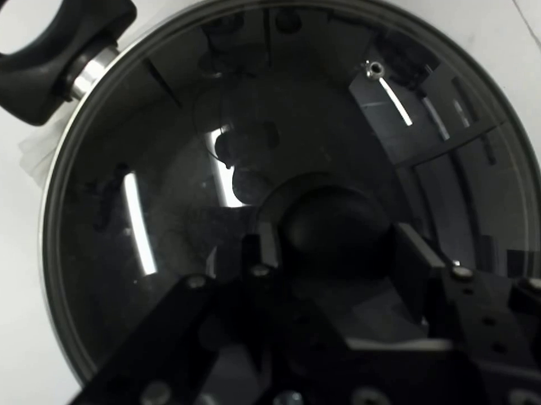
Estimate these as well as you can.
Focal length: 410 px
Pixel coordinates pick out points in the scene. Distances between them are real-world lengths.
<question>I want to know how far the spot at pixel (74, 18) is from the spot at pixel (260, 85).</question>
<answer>9.0cm.</answer>
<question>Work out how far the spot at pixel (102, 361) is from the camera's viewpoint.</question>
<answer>18.6cm.</answer>
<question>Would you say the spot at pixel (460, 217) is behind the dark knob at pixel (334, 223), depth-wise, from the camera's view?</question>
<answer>Yes.</answer>
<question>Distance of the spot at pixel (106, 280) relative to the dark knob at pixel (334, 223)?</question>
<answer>10.9cm.</answer>
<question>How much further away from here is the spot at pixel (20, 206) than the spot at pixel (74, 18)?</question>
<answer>9.9cm.</answer>
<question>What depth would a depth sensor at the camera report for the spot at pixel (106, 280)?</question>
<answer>18.8cm.</answer>
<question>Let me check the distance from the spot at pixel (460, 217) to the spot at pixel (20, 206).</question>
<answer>28.1cm.</answer>
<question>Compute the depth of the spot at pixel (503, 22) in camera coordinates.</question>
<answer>33.2cm.</answer>
